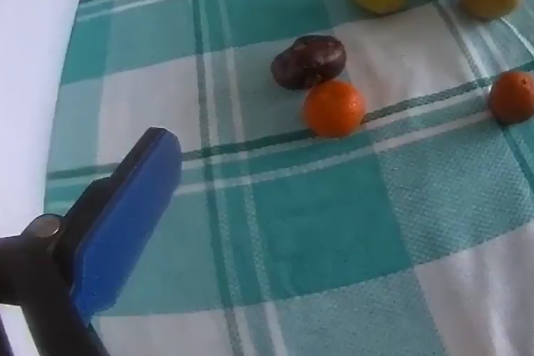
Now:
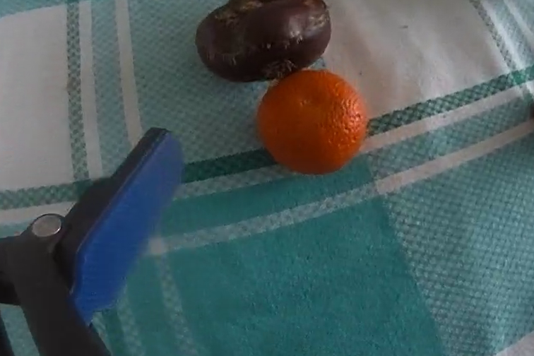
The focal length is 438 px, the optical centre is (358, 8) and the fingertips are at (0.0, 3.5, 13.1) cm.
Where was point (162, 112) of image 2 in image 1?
[254, 112]
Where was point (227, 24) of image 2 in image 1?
[286, 58]
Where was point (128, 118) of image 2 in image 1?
[234, 116]
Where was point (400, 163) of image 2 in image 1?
[388, 134]
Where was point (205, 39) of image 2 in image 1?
[276, 68]
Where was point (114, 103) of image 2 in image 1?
[226, 108]
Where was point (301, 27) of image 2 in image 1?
[323, 56]
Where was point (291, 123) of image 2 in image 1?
[319, 110]
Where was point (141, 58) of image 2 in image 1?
[242, 83]
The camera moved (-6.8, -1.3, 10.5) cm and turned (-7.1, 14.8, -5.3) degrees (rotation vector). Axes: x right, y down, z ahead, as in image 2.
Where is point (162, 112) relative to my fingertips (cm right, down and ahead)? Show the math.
Match in image 1: (254, 112)
Lens distortion: noticeable, but triangulation still works here
With the camera's turn undone = (254, 112) rotated by (7.1, -14.8, 5.3) degrees = (120, 47)
Shift in y = 47 - 112 = -65 px
Pixels from centre = 47 - 8 = 39 px
Depth = (focal length × move down - pixels from centre × move ahead) / shift = (438 × (-1.3) - 39 × 10.5) / (-65) = (-569.4 - 409.5) / (-65) = -978.9 / (-65) = 15.1 cm
Right of the camera ≈ -7.5 cm
Down from the camera ≈ 4.0 cm
Offset = (right, down, depth) - fingertips = (-7.5, 4.0, 15.1) - (0.0, 3.5, 13.1) = (-7.5, 0.5, 2.0) cm
Is that point where the fingertips would close? no
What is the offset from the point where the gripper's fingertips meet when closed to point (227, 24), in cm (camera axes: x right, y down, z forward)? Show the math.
Match in image 1: (286, 58)
Lens distortion: small
With the camera's turn undone = (286, 58) rotated by (7.1, -14.8, 5.3) degrees = (160, -8)
Shift in x = 160 - 227 = -67 px
Pixels from centre = 160 - 358 = -198 px
Depth = (focal length × move right - pixels from centre × move ahead) / shift = (438 × (-6.8) - (-198) × 10.5) / (-67) = (-2978.4 - (-2079)) / (-67) = -899.4 / (-67) = 13.4 cm
Right of the camera = (x - centre x) × depth / focal length = (227 - 358) × 13.4 / 438 = -4.0 cm
Down from the camera = (y - centre y) × depth / focal length = (24 - 8) × 13.4 / 438 = 0.5 cm
Offset = (right, down, depth) - fingertips = (-4.0, 0.5, 13.4) - (0.0, 3.5, 13.1) = (-4.0, -3.0, 0.3) cm
Is that point where the fingertips would close? no
